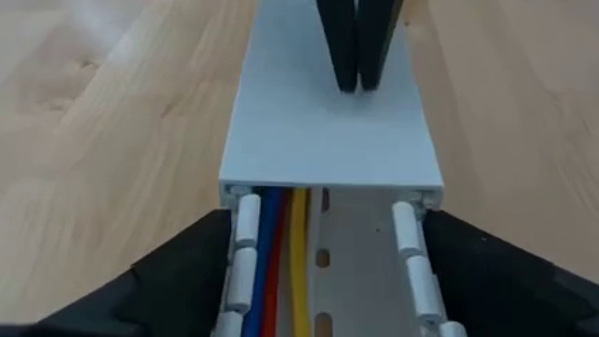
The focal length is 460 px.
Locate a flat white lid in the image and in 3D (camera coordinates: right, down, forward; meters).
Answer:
(329, 105), at (0.008, -0.016, 0.118)

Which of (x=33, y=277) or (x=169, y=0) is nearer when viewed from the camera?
(x=33, y=277)

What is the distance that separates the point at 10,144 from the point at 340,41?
0.474ft

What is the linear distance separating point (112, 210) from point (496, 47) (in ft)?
0.66

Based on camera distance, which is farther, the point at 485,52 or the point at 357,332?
the point at 485,52

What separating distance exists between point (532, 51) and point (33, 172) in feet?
0.78

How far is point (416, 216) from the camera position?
0.343 ft

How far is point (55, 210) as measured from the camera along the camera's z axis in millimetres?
158

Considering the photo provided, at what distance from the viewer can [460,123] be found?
0.19 metres

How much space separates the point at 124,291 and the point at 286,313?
0.05 metres

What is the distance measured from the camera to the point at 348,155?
0.345ft

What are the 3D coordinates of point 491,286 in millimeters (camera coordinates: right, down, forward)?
(32, 20, 79)

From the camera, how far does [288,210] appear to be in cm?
10.8

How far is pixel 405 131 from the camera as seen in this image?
0.11m

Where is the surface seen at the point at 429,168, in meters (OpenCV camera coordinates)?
(0.030, 0.000, 0.105)

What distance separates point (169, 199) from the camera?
0.16 metres

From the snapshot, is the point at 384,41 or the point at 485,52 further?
the point at 485,52

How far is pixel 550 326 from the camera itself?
0.212 feet
